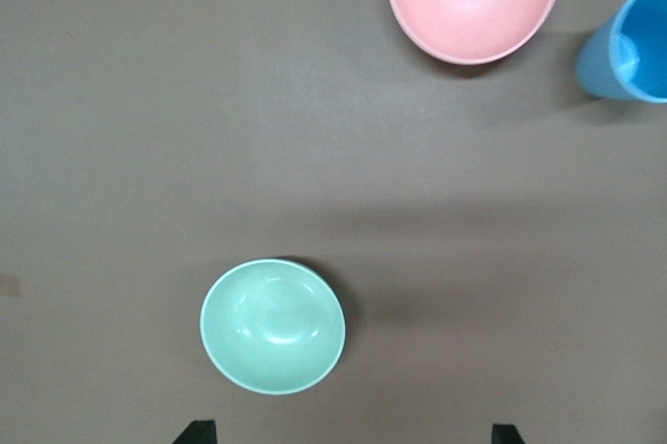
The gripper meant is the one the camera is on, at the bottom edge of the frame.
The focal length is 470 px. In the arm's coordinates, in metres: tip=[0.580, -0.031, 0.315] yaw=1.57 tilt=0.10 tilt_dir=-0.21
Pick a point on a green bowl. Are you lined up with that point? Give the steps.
Green bowl: at (271, 316)
Spot straight below the gripper: (381, 255)
Error right in the picture ≈ -0.114 m
Error up in the picture ≈ -0.062 m
Picture right, in the arm's axes = (cos(yaw), sin(yaw)) = (cos(1.57), sin(1.57)) = (0.001, 1.000)
Picture up, in the arm's axes = (-sin(yaw), cos(yaw)) = (-1.000, 0.001)
Move = error right × picture right + error up × picture up = -0.114 × (0.001, 1.000) + (-0.062) × (-1.000, 0.001) = (0.062, -0.114) m
Target = tip + move = (0.580, -0.031) + (0.062, -0.114) = (0.642, -0.145) m
Distance to move = √(0.062² + (-0.114)²) = 0.130 m
Lined up (within 0.02 m)? 0.130 ≥ 0.02, so no
